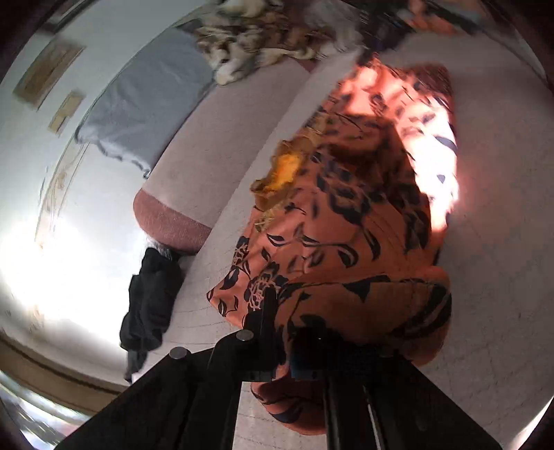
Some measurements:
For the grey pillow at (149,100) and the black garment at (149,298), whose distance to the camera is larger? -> The grey pillow, by depth.
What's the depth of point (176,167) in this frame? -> Looks like 49.6 cm.
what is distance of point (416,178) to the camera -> 16.8 cm.
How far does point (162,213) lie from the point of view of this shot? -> Roughly 49.4 cm from the viewpoint.
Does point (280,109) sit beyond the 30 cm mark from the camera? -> Yep
